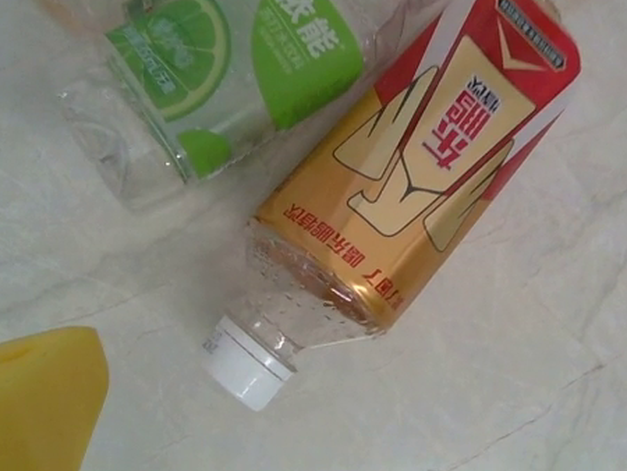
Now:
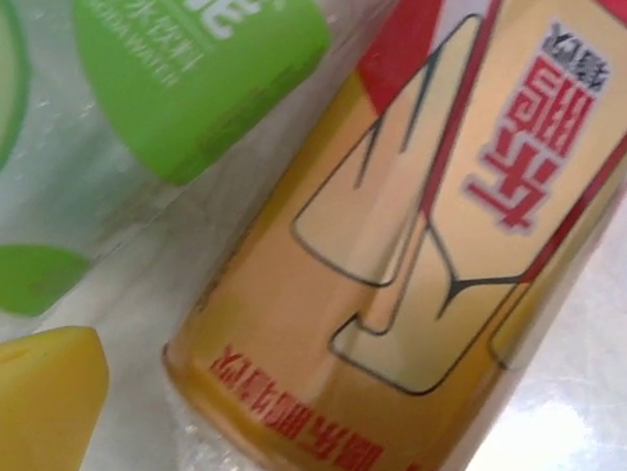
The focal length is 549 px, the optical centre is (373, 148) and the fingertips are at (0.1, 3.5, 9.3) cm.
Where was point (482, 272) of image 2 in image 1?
[424, 185]
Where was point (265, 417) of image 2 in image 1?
[311, 232]
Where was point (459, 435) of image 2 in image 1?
[403, 267]
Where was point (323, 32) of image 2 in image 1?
[360, 64]
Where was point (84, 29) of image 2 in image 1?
[255, 42]
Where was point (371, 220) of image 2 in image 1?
[373, 151]
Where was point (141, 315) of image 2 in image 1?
[218, 221]
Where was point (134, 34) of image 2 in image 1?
[276, 48]
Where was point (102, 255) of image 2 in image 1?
[235, 154]
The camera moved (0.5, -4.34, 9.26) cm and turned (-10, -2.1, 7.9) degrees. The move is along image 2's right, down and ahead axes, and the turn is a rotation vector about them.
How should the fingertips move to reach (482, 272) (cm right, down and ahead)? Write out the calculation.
In image 1: (424, 185)
Lens distortion: small
Without the rotation = (424, 185) rotated by (10, 2.1, -7.9) degrees = (443, 80)
Disparity in y = 80 - 272 = -192 px
Pixels from centre = 80 - 148 = -68 px
Depth = (focal length · move down - pixels from centre · move ahead) / disparity = (549 · (-4.34) - (-68) · 9.26) / (-192) = (-2382.66 - (-629.68)) / (-192) = -1752.98 / (-192) = 9.1 cm
Right of the camera = (x - centre x) · depth / focal length = (482 - 373) · 9.1 / 549 = 1.8 cm
Down from the camera = (y - centre y) · depth / focal length = (272 - 148) · 9.1 / 549 = 2.1 cm
Offset = (right, down, depth) - fingertips = (1.8, 2.1, 9.1) - (0.1, 3.5, 9.3) = (1.7, -1.4, -0.2) cm
Between the fingers? maybe
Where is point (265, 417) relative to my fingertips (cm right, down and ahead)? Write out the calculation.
In image 1: (311, 232)
Lens distortion: small
Without the rotation = (311, 232) rotated by (10, 2.1, -7.9) degrees = (337, 142)
Disparity in y = 142 - 417 = -275 px
Pixels from centre = 142 - 148 = -6 px
Depth = (focal length · move down - pixels from centre · move ahead) / disparity = (549 · (-4.34) - (-6) · 9.26) / (-275) = (-2382.66 - (-55.56)) / (-275) = -2327.1 / (-275) = 8.5 cm
Right of the camera = (x - centre x) · depth / focal length = (265 - 373) · 8.5 / 549 = -1.7 cm
Down from the camera = (y - centre y) · depth / focal length = (417 - 148) · 8.5 / 549 = 4.2 cm
Offset = (right, down, depth) - fingertips = (-1.7, 4.2, 8.5) - (0.1, 3.5, 9.3) = (-1.8, 0.7, -0.8) cm
Between the fingers? yes
